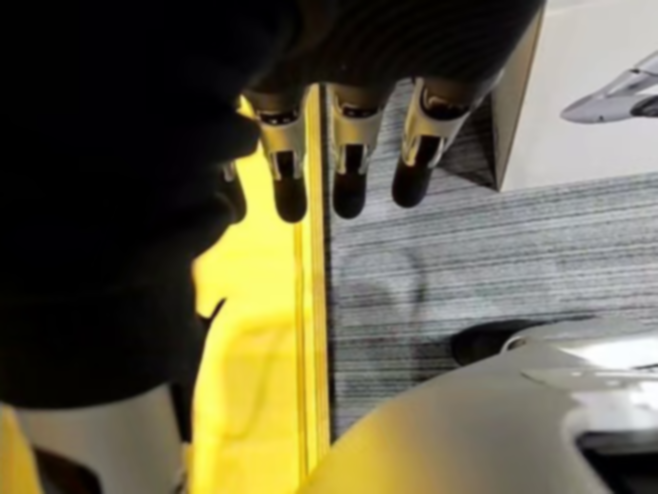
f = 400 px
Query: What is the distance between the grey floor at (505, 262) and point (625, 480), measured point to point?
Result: about 46.5 cm
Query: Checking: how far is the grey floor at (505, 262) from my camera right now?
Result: about 53.2 cm
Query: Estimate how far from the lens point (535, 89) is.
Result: about 32.2 cm
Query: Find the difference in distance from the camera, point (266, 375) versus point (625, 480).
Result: about 30.5 cm
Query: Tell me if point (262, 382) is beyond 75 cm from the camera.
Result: no
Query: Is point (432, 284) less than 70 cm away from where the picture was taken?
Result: yes
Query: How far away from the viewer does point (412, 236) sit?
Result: about 57.6 cm
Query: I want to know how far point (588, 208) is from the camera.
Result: about 51.4 cm
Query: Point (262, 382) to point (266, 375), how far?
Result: about 0.8 cm
